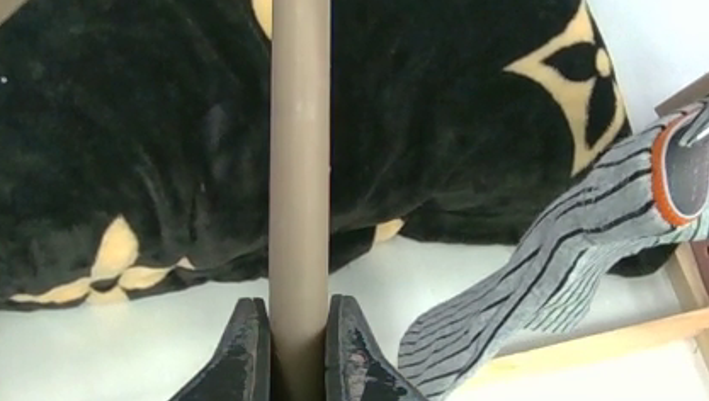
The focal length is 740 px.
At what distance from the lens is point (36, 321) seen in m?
0.573

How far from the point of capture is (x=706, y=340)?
0.621 metres

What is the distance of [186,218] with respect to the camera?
1.645 feet

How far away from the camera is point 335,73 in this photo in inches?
19.70

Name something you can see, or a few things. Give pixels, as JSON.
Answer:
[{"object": "bare brown hanger", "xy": [301, 62]}]

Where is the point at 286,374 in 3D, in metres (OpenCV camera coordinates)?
(-0.012, 0.029, 0.122)

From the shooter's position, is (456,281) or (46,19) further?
(456,281)

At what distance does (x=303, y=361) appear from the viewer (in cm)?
12.3

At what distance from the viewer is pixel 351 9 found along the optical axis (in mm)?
498

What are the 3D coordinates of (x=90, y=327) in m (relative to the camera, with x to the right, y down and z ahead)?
(-0.212, 0.102, 0.576)

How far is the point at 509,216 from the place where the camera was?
0.621m

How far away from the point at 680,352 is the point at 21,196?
1.714ft

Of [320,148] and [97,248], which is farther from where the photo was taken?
[97,248]

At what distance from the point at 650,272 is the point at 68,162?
1.559 feet

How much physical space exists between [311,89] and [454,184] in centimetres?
42.6

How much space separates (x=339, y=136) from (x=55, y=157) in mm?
188

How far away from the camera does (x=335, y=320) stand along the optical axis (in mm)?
123

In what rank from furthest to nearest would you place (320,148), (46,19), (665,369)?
(665,369) > (46,19) > (320,148)
